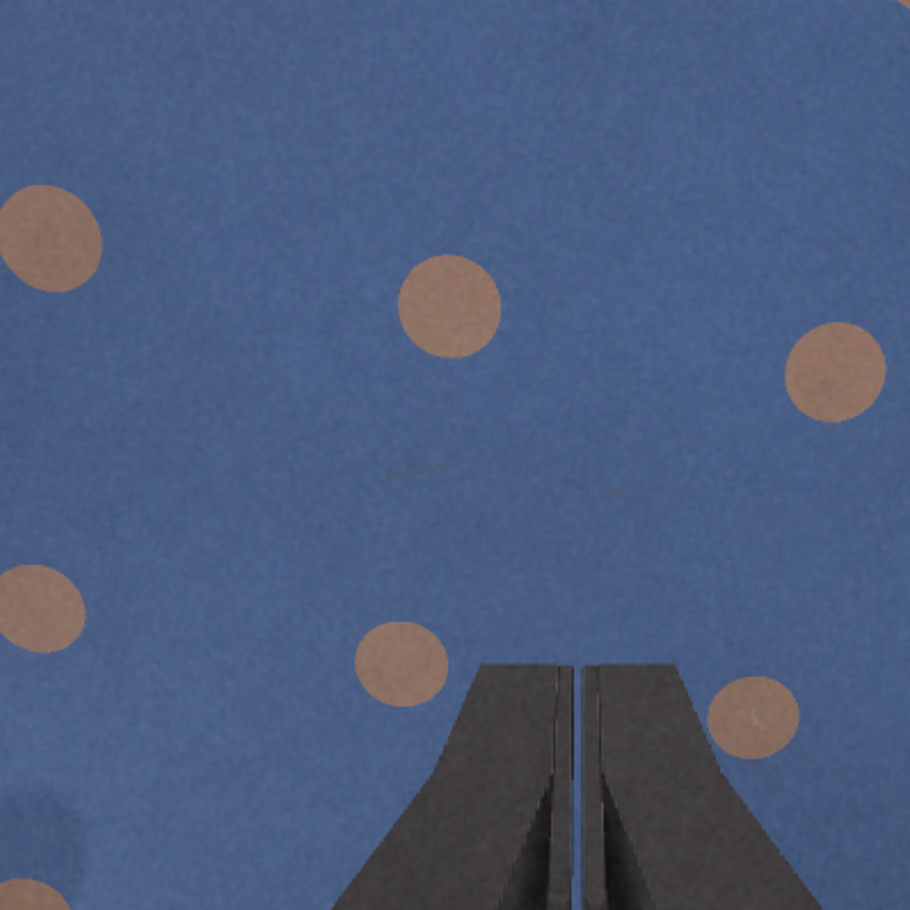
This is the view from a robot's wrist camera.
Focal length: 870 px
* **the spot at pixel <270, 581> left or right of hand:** Left.
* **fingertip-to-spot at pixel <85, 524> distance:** 8.2 centimetres.
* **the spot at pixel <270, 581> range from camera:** 13.1 centimetres.
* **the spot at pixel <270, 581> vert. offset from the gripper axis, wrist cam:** Up 0.1 centimetres.
